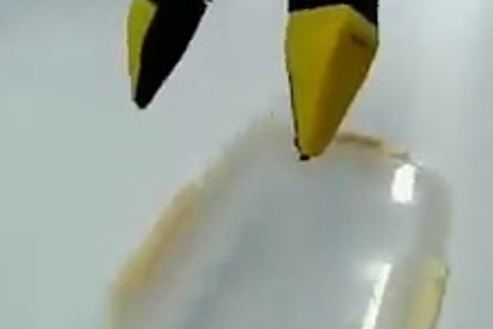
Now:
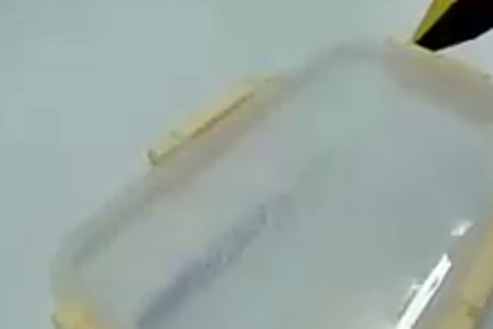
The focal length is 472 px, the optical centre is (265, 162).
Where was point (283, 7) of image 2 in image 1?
hidden
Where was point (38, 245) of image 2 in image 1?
out of view
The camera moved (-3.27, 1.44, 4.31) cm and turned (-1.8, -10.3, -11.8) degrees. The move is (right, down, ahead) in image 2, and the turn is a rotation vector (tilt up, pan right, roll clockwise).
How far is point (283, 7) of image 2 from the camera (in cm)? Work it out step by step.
In image 1: hidden, so can't triangulate
Depth ≈ 38.6 cm
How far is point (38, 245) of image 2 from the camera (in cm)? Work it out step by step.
In image 1: out of view, so can't triangulate
Depth ≈ 21.7 cm
